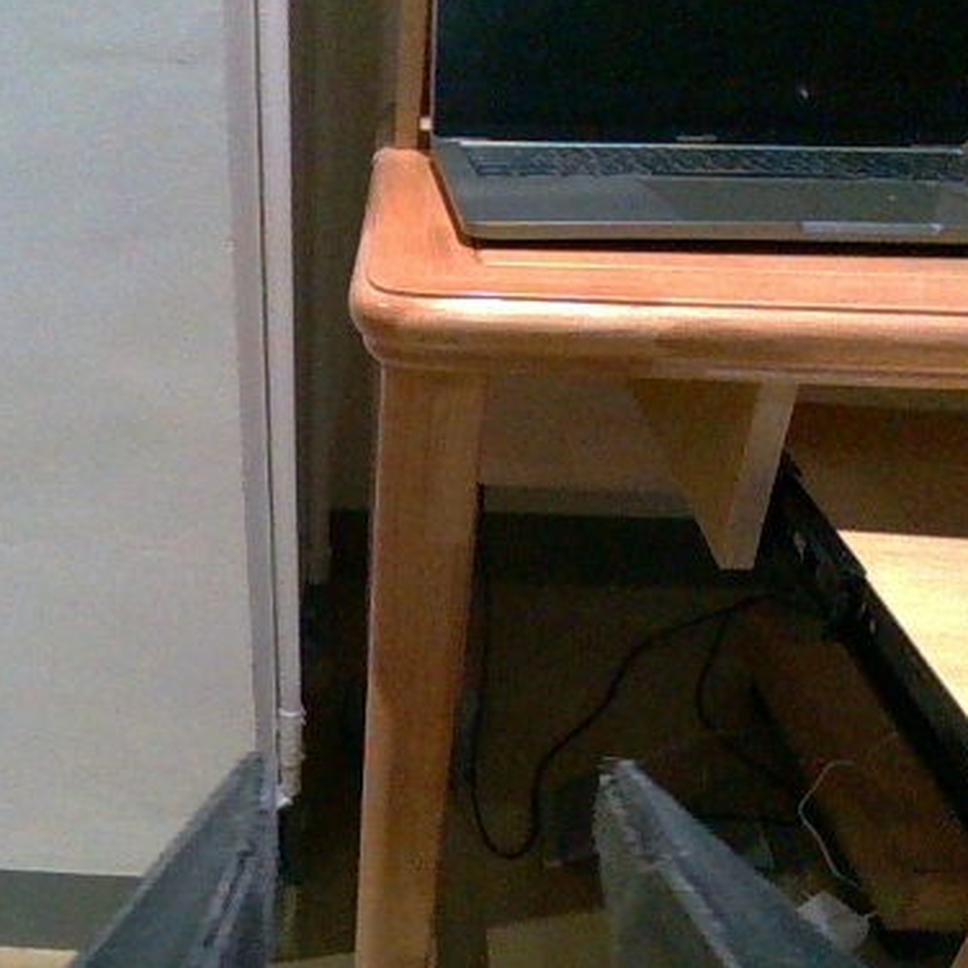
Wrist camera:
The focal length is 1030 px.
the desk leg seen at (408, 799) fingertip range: 388 millimetres
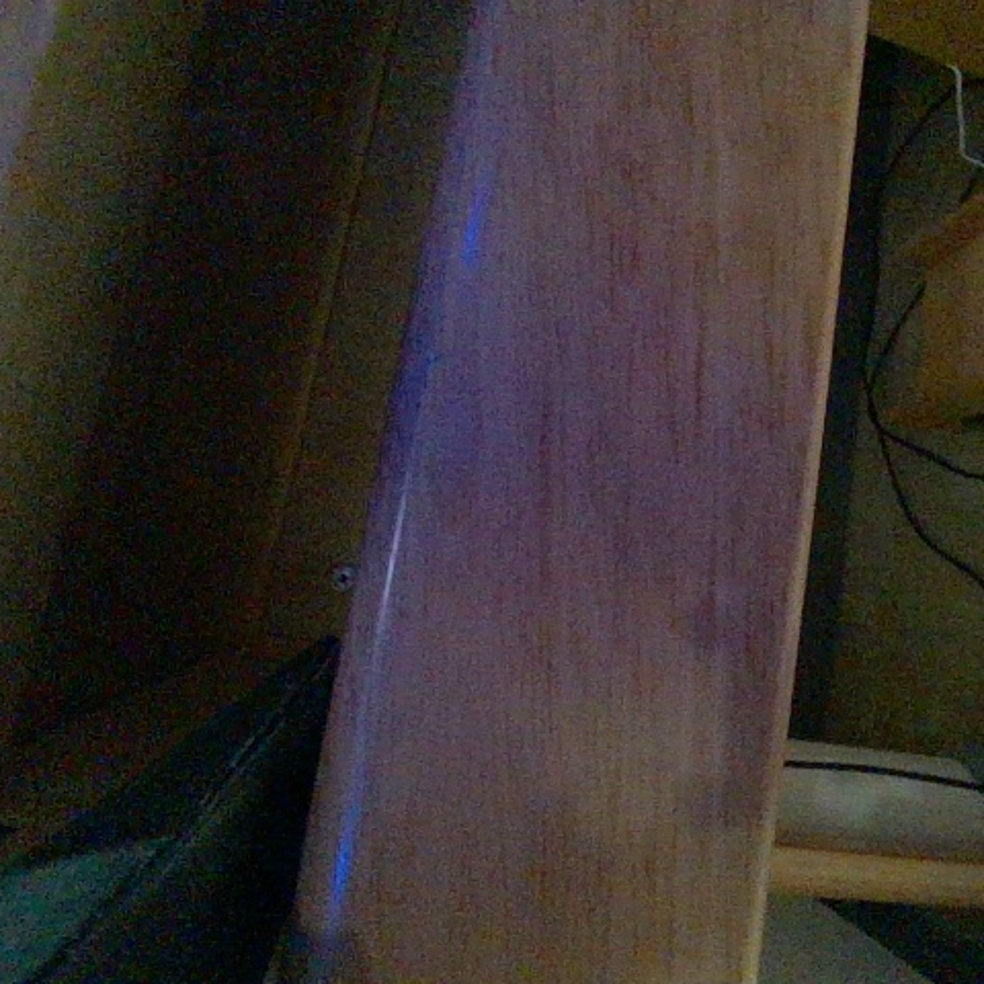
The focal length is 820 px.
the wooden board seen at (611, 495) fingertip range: 32 millimetres
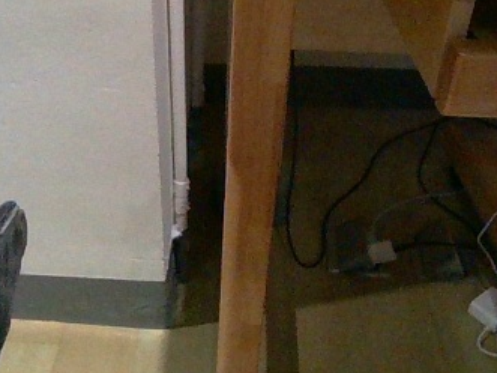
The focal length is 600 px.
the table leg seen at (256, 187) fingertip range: 355 millimetres
